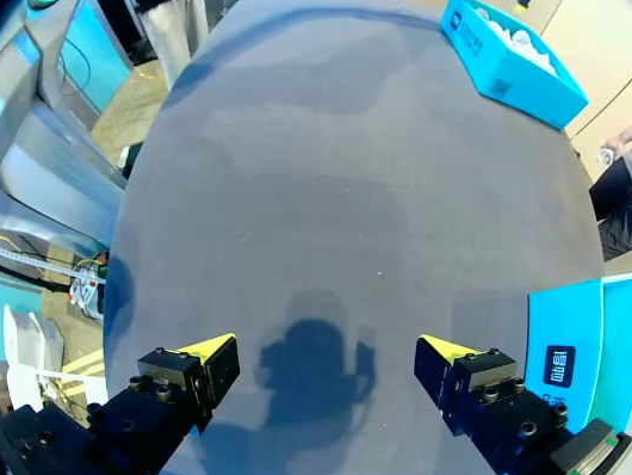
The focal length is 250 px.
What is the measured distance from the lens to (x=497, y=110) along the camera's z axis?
0.37 metres

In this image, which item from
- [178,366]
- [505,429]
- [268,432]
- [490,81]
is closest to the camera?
[505,429]

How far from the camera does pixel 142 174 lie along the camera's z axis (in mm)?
336

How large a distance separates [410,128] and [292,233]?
24.6 cm

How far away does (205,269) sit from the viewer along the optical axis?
0.29 m

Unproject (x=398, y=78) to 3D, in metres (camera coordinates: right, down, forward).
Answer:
(0.151, -0.303, 0.386)

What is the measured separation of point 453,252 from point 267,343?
0.26 metres

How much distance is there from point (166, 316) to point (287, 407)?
0.625 feet

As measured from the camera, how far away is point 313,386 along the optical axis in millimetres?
250

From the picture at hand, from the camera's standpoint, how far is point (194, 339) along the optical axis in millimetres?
265

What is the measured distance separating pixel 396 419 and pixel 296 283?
0.690 feet

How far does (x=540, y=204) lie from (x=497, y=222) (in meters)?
0.14

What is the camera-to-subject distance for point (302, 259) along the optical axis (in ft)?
0.96

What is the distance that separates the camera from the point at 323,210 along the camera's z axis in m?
0.31

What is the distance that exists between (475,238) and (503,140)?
0.23 meters

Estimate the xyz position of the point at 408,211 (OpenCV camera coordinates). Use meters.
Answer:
(0.119, -0.034, 0.307)

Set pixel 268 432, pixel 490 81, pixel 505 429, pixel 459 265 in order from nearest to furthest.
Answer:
pixel 505 429, pixel 268 432, pixel 459 265, pixel 490 81

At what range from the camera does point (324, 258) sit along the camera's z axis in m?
0.29

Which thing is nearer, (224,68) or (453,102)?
(453,102)

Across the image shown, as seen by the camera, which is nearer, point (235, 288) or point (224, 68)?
point (235, 288)

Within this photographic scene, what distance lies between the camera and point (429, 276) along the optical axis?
28.3 centimetres

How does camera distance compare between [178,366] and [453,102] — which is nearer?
[178,366]

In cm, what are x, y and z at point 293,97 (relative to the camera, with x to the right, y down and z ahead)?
(-3.9, -23.2, 36.9)
